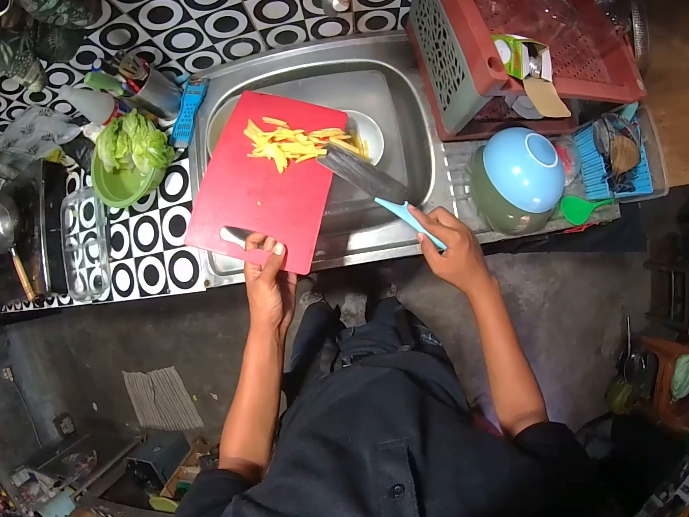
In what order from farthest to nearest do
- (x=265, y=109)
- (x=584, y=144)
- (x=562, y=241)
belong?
1. (x=562, y=241)
2. (x=584, y=144)
3. (x=265, y=109)

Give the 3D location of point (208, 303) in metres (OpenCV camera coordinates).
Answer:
(-0.680, 0.231, 1.458)

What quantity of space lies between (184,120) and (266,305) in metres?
0.49

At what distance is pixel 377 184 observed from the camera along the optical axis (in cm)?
45.8

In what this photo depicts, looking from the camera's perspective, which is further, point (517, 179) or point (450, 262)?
point (517, 179)

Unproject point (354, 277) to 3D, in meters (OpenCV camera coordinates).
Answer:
(0.046, 0.087, 1.415)

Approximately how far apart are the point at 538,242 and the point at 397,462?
26.01 inches

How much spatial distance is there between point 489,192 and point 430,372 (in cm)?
35.2

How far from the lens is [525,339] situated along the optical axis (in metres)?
1.48

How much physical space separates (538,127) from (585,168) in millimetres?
154

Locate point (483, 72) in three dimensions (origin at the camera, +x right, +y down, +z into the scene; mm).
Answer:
(178, -232, 317)

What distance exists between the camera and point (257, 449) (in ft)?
1.22

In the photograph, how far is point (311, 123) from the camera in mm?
464

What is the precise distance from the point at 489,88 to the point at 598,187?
0.43m

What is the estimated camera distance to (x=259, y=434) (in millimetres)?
377

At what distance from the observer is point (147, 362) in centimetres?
148.0

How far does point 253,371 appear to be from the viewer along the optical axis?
1.299 ft

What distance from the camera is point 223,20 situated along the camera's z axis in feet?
1.49

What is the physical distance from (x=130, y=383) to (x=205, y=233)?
1765mm

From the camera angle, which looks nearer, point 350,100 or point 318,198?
point 318,198

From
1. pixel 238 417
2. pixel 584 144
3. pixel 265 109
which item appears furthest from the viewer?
pixel 584 144

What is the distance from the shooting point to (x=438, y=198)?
23.44 inches

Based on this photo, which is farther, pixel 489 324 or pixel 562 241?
pixel 562 241
